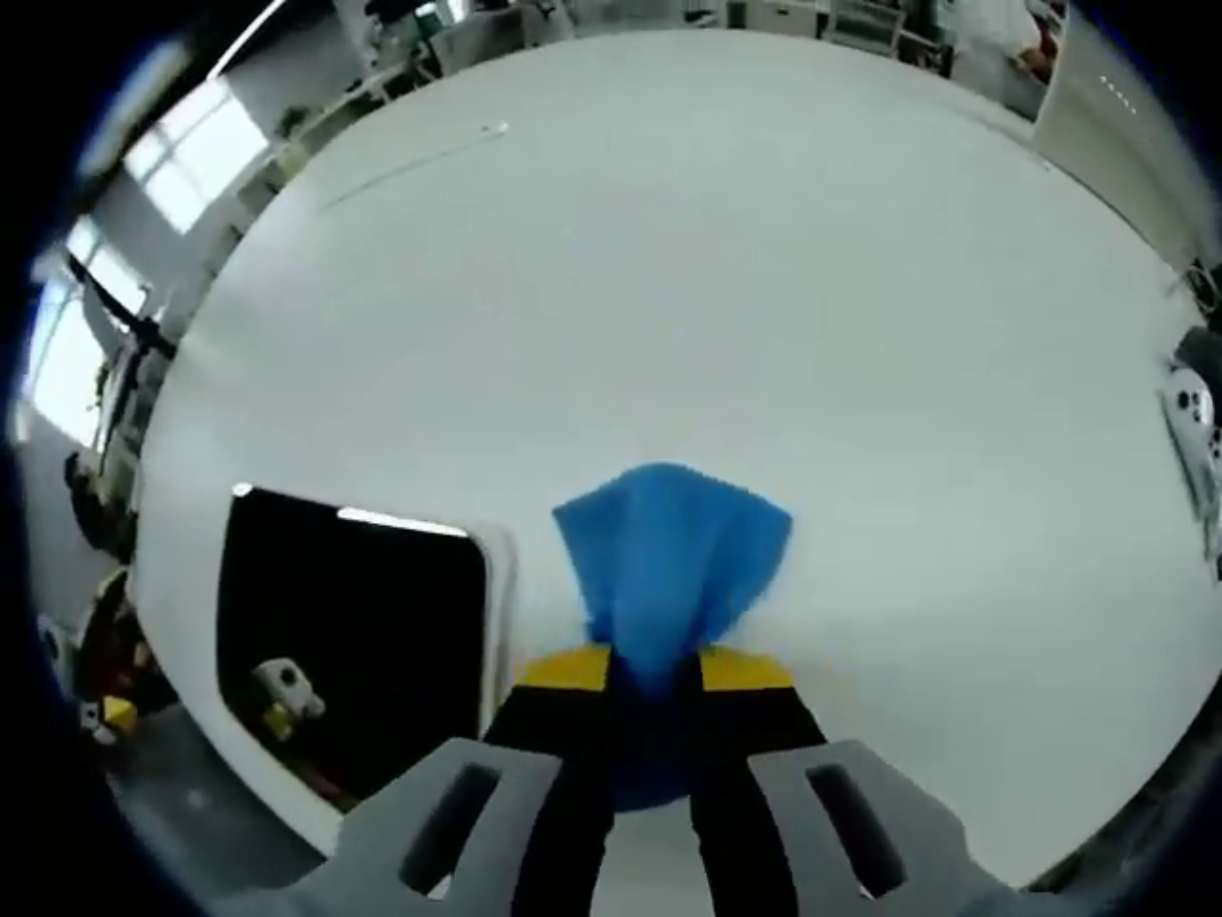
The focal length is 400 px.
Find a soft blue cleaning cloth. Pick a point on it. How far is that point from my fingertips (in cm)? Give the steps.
Where the fingertips would meet: at (667, 632), depth ~ 12.8 cm
Soft blue cleaning cloth: at (676, 549), depth ~ 10.1 cm
Forward = object depth - fingertip depth = 10.1 - 12.8 = -2.7 cm
Right of the fingertips ~ 0.0 cm
Down from the fingertips ~ -3.5 cm
Straight-line distance = sqrt(forward**2 + right**2 + down**2) = sqrt((-2.7)**2 + 0.0**2 + (-3.5)**2) = 4.4 cm
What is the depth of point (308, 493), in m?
0.164
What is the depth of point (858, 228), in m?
0.173
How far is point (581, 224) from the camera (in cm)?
19.5
